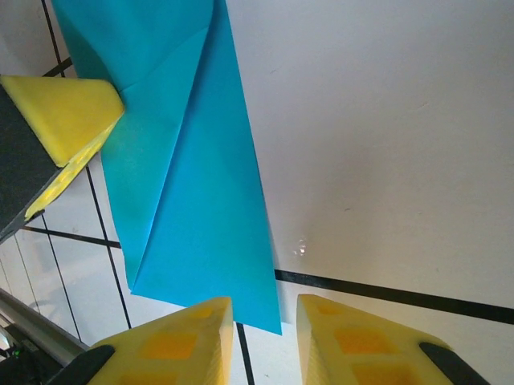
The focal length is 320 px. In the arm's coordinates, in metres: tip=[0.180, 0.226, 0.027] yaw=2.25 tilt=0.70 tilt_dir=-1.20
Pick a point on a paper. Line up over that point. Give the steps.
Paper: at (185, 188)
Where the gripper would land: (296, 286)
Error right in the image: about -0.052 m
Error up in the image: about 0.028 m
Image right, in the arm's axes = (cos(yaw), sin(yaw)) = (cos(2.25), sin(2.25)) = (-0.628, 0.778)
Image up, in the arm's axes = (-sin(yaw), cos(yaw)) = (-0.778, -0.628)
Move = error right * image right + error up * image up = -0.052 * (-0.628, 0.778) + 0.028 * (-0.778, -0.628) = (0.011, -0.058) m
Target = tip + move = (0.180, 0.226) + (0.011, -0.058) = (0.191, 0.168) m
Length of the move = sqrt(0.011^2 + (-0.058)^2) = 0.059 m
Lined up before the move (within 0.02 m)? 0.059 >= 0.02, so no
